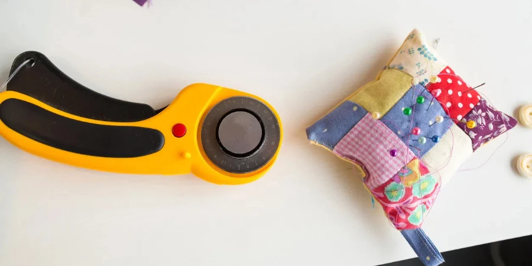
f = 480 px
What is the distance between the camera and the floral fabric patch at pixel (408, 195)?
Answer: The floral fabric patch at pixel (408, 195) sits about 0.274 m away.
Are the camera and the fabric patch at pixel (374, 150) separated by more than 0.12 m? Answer yes or no.
Answer: Yes
Depth of the blue denim patch at pixel (418, 120) from the viewer?
Answer: The depth is 0.275 m.
how far is it the circular cutting blade at pixel (240, 135) to the floral fabric patch at pixel (408, 195)
Answer: Just about 0.101 m.
